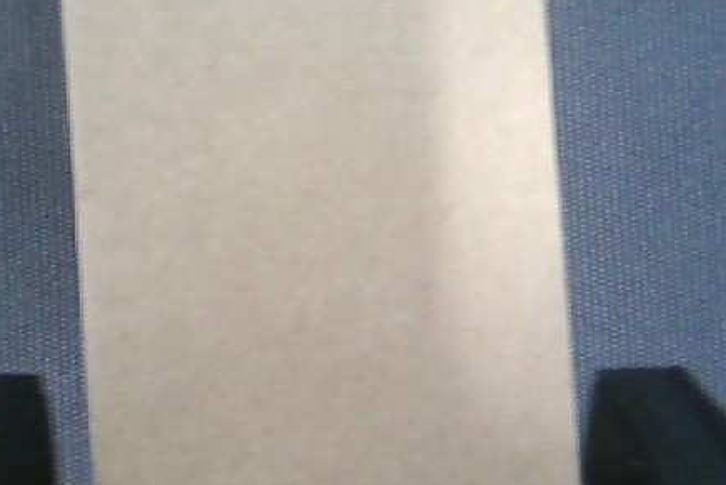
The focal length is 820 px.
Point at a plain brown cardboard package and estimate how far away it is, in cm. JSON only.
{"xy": [313, 227], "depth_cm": 8.9}
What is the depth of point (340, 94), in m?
0.090
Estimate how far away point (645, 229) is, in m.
0.236
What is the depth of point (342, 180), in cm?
8.9
